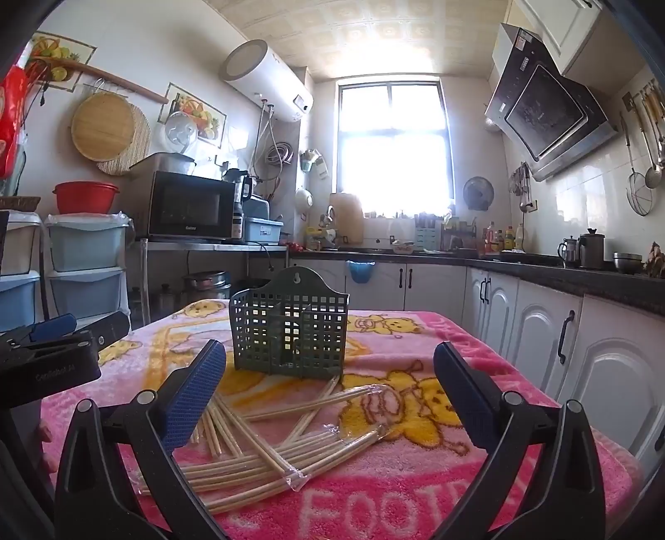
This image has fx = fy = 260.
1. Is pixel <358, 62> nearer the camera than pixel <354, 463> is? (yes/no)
no
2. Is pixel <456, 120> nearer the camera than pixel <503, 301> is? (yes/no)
no
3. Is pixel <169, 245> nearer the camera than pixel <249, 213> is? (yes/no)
yes
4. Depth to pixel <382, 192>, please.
approximately 228 cm
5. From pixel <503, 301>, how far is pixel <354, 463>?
approximately 95 cm
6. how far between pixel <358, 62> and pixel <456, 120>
approximately 115 cm
